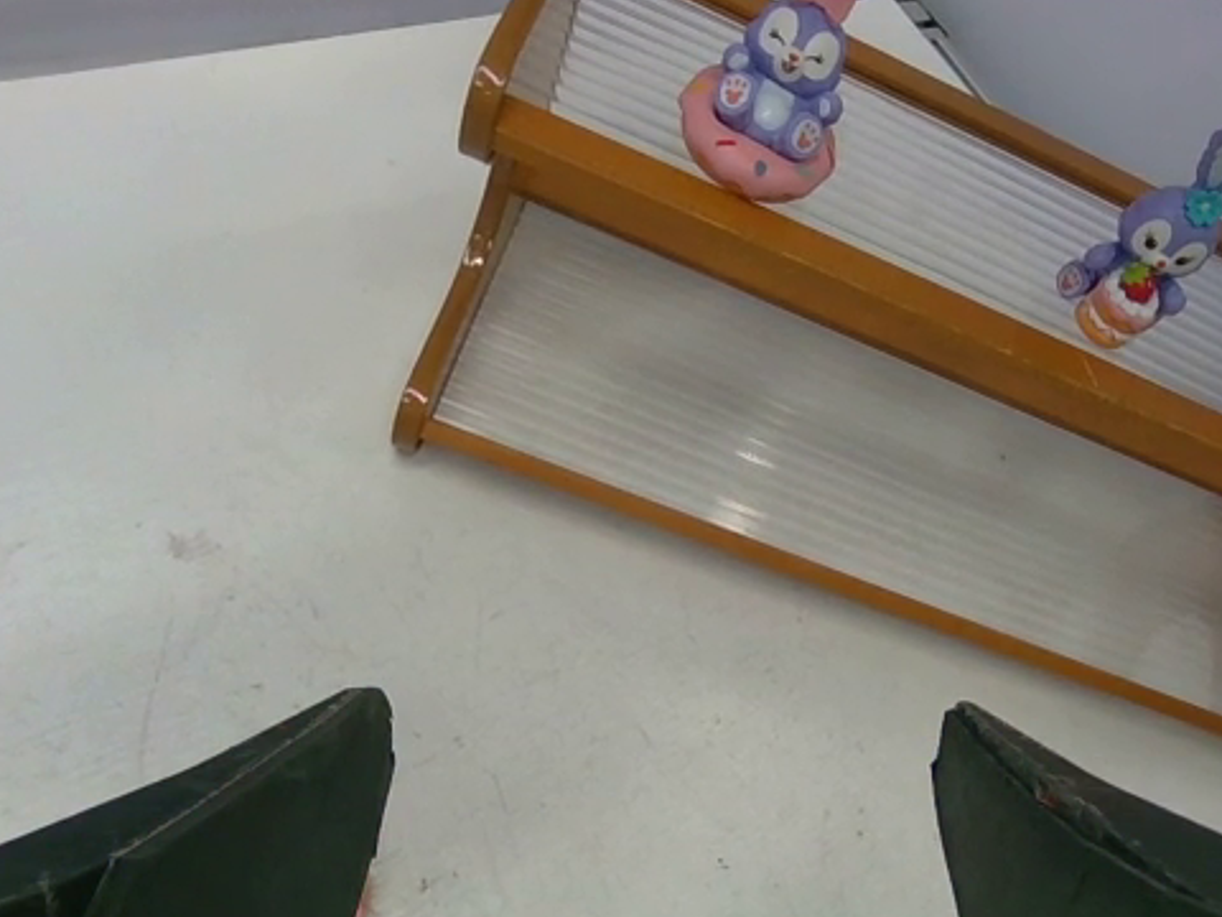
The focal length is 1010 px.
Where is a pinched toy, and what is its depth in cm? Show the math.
Location: (1123, 286)
Edges: (1140, 197), (1204, 263)
Span in the image = √((1204 − 1140)² + (263 − 197)²) = 92 px
True span ≈ 3.5 cm
Distance from the camera = focal length × true span / span in the image = 1010 × 3.5 / 92 = 38.4 cm
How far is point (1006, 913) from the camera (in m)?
0.115
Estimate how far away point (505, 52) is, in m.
0.335
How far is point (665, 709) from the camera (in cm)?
44.8
